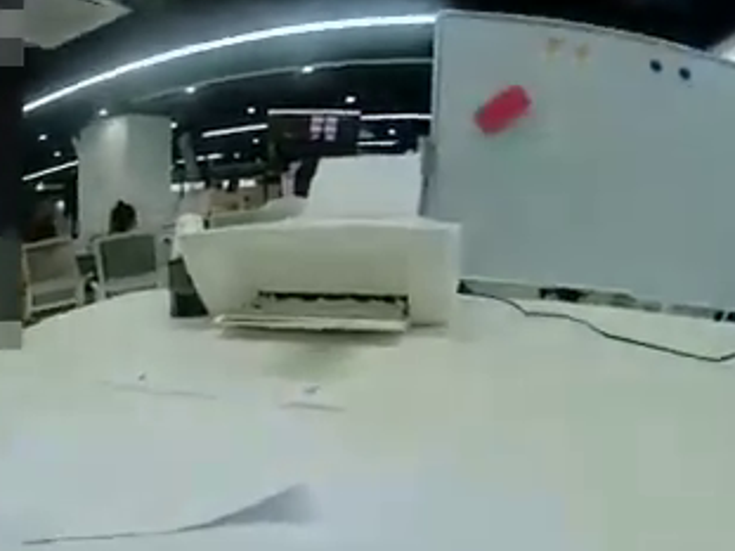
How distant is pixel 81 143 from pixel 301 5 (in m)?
3.298

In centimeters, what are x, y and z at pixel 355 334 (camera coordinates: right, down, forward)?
(-1.6, 7.9, 66.5)

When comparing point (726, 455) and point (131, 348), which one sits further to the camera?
point (131, 348)

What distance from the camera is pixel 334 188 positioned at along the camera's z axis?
100.2 cm

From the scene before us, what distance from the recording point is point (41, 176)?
201.16 inches

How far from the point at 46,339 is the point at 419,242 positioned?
637mm

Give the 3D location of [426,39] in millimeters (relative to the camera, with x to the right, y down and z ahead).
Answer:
(516, -2427, 4617)

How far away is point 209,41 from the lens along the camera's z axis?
4.060 m

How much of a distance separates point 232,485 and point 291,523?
0.060m

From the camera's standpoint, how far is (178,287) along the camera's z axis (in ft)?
2.696

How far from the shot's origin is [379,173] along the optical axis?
994mm

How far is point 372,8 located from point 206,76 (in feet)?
7.415

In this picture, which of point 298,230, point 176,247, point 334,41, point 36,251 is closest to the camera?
point 298,230

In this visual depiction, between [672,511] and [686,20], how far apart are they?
4.513 m

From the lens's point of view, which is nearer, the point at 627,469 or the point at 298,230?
the point at 627,469

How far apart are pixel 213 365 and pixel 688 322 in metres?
0.824

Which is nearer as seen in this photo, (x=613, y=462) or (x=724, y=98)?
(x=613, y=462)

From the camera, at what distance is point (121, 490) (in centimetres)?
27.8

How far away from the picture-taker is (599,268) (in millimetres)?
966

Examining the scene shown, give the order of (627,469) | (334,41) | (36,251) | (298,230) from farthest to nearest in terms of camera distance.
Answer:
(334,41) → (36,251) → (298,230) → (627,469)

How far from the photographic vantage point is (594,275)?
970mm

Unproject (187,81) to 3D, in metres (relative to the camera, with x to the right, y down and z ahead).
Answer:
(-2.051, -2.308, 5.172)

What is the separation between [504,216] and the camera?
0.991 metres
